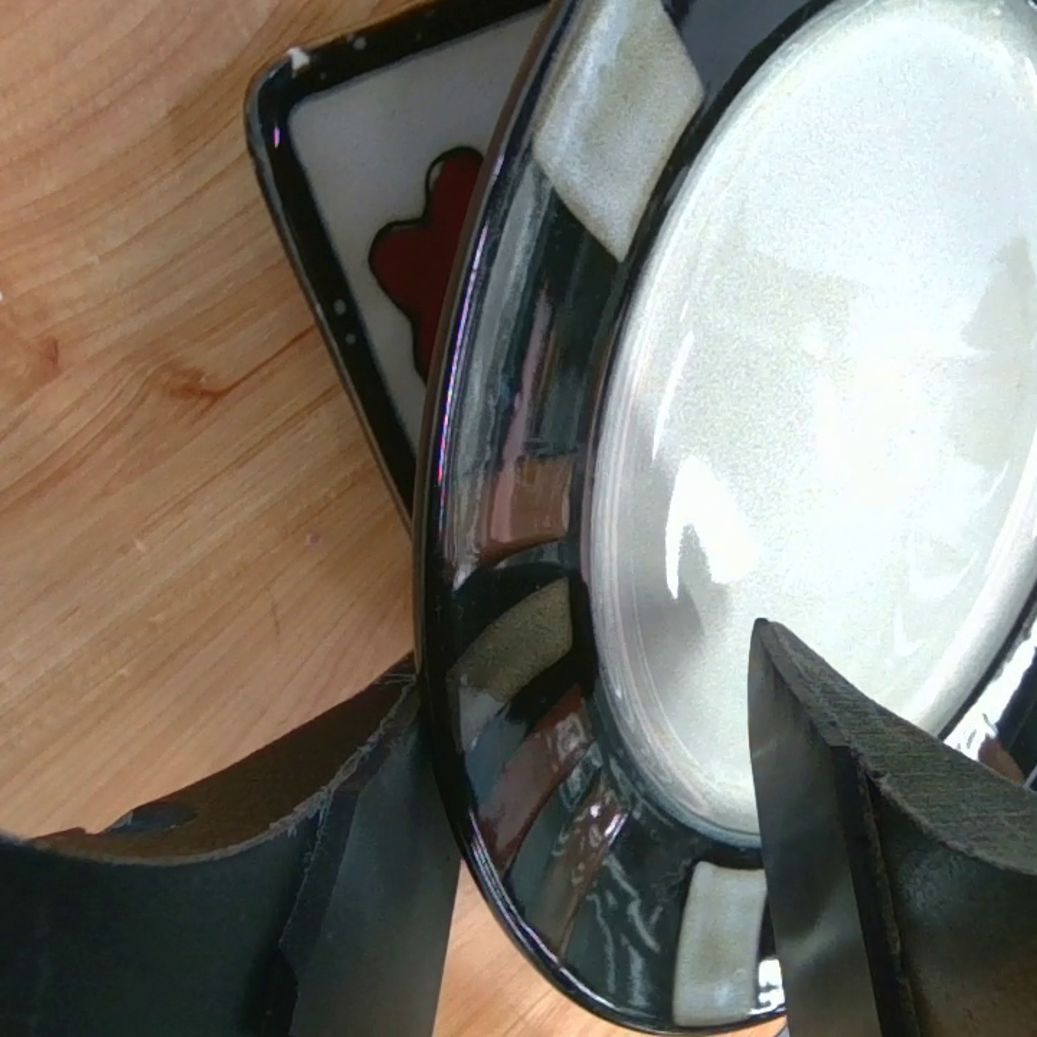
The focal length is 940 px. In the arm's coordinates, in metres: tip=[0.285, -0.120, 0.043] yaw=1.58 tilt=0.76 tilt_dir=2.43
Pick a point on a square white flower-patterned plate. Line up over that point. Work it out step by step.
Square white flower-patterned plate: pixel (346, 216)
Spot straight below the gripper: (616, 646)
Error right in the picture ≈ -0.033 m
Error up in the picture ≈ 0.064 m
Picture right, in the arm's axes = (cos(yaw), sin(yaw)) = (cos(1.58), sin(1.58)) = (-0.009, 1.000)
Picture up, in the arm's axes = (-sin(yaw), cos(yaw)) = (-1.000, -0.009)
Move = error right × picture right + error up × picture up = -0.033 × (-0.009, 1.000) + 0.064 × (-1.000, -0.009) = (-0.064, -0.034) m
Target = tip + move = (0.285, -0.120) + (-0.064, -0.034) = (0.221, -0.154) m
Length of the move = √((-0.064)² + (-0.034)²) = 0.072 m
Lined up before the move (within 0.02 m)? 0.072 ≥ 0.02, so no
